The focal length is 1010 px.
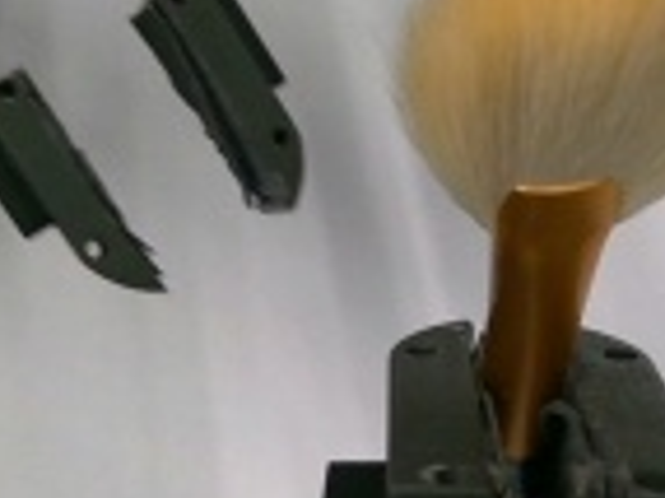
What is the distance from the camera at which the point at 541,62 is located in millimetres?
77

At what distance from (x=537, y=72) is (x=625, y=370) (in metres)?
0.031

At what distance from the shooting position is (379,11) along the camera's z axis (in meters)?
0.316

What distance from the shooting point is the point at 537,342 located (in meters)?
0.089

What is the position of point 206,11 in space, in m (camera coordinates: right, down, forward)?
(-0.020, -0.039, 0.172)

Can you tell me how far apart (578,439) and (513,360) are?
10 mm

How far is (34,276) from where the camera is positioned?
29.2 cm

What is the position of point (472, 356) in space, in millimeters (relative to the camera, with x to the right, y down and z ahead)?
(14, 11, 101)

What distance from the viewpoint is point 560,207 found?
3.13 inches

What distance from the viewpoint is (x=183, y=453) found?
0.847 ft

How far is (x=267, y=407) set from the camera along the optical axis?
0.260 meters

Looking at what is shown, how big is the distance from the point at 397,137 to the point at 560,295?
210 millimetres

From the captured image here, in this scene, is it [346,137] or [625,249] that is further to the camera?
[346,137]

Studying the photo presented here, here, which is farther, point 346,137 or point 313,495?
point 346,137

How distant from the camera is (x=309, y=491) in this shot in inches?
9.72

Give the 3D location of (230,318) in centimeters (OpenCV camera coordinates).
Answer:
(-2.7, 1.9, 27.5)

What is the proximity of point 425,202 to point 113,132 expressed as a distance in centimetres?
9.8

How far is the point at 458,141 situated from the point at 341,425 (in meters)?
0.181

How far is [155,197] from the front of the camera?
0.298 metres

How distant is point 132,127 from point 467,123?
24.2 centimetres
